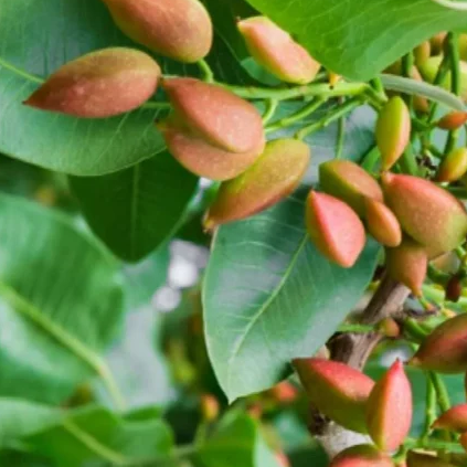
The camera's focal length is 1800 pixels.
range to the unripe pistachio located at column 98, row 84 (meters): 0.320
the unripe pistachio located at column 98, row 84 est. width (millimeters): 12
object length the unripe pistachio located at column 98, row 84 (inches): 1.0
